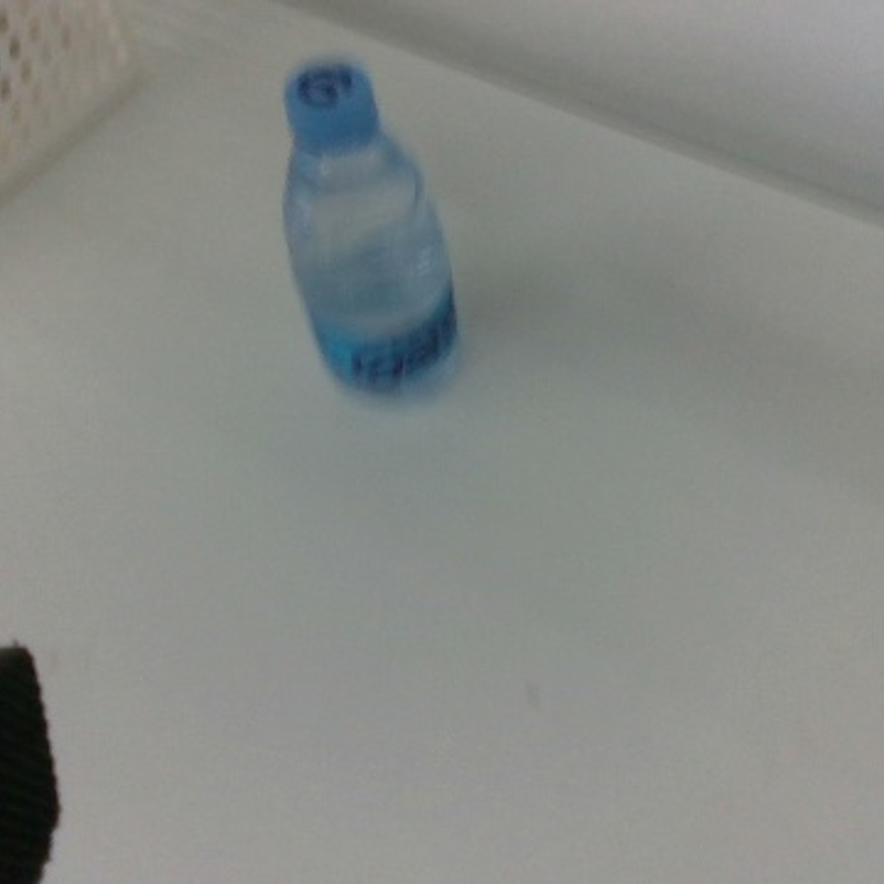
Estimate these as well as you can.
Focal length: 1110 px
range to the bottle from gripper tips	32cm
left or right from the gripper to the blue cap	left
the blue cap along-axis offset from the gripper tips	29cm
